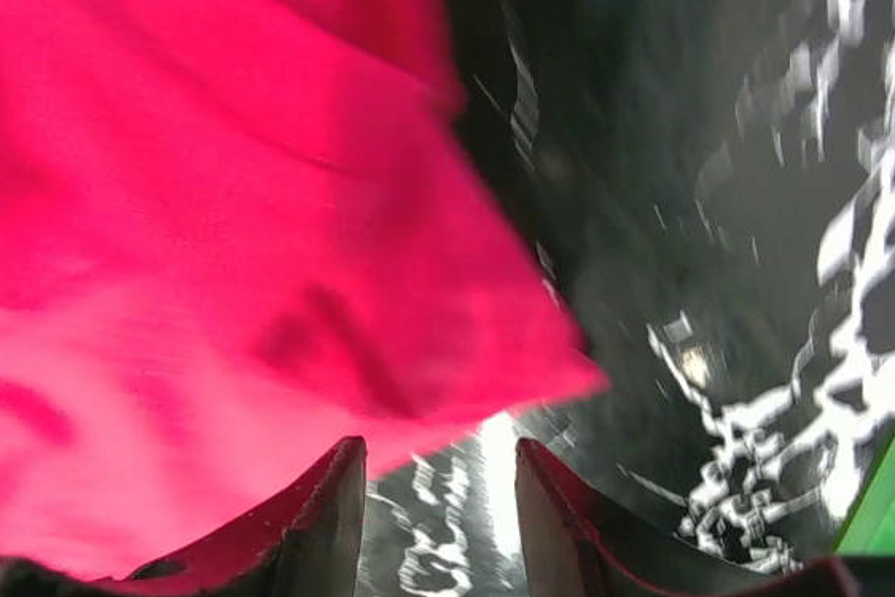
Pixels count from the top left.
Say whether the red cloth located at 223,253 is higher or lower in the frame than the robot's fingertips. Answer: Higher.
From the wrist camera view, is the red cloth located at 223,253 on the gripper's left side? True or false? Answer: true
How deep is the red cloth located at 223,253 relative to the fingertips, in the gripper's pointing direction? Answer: 28 mm forward.
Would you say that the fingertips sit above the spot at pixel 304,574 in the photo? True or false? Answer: True.
